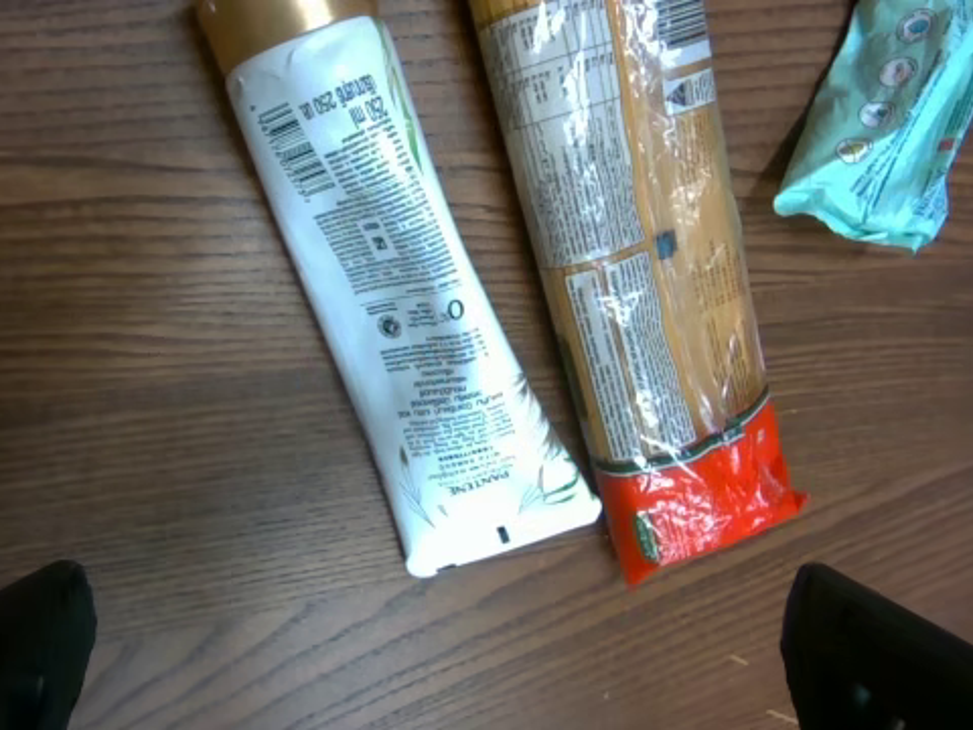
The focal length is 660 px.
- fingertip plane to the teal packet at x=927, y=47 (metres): 0.22
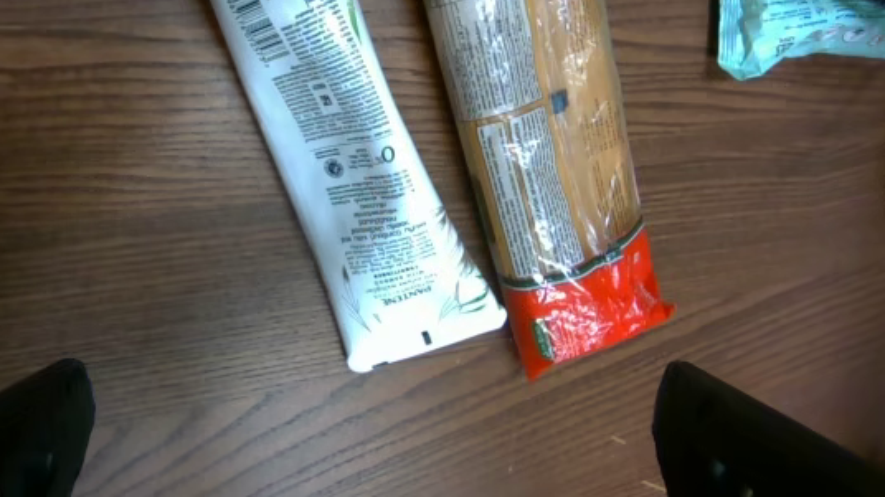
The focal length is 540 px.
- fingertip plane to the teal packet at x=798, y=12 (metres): 0.22
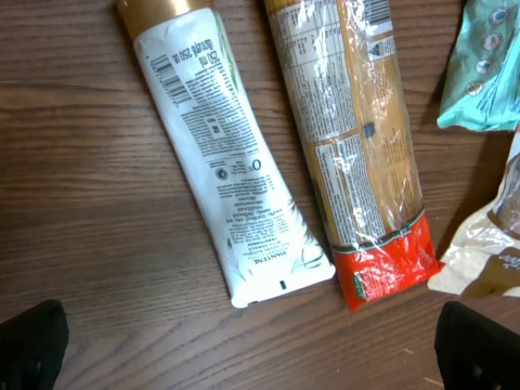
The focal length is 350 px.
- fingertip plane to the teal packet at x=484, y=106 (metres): 0.20
